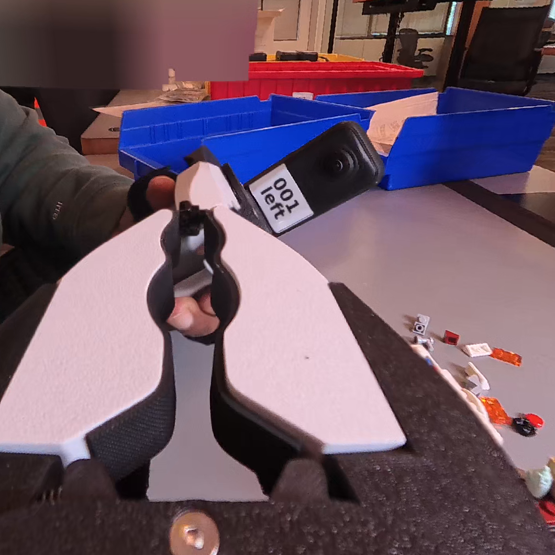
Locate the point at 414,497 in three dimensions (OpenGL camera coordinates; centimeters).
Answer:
(1.7, -2.9, -6.5)

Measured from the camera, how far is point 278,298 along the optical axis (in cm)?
9.4

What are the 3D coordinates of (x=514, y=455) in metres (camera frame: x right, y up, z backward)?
(0.119, -0.091, -0.262)

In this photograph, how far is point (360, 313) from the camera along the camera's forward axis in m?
0.094

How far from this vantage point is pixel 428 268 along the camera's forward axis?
43.4 centimetres

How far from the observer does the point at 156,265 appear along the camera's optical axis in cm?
9.8

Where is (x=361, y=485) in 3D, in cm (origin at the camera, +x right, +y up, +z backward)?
(1.0, -2.8, -6.5)

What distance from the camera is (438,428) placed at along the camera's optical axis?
74 mm

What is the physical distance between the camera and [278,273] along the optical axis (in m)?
0.101

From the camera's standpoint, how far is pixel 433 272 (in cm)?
42.9

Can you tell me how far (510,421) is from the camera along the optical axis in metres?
0.277

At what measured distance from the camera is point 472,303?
0.387 m
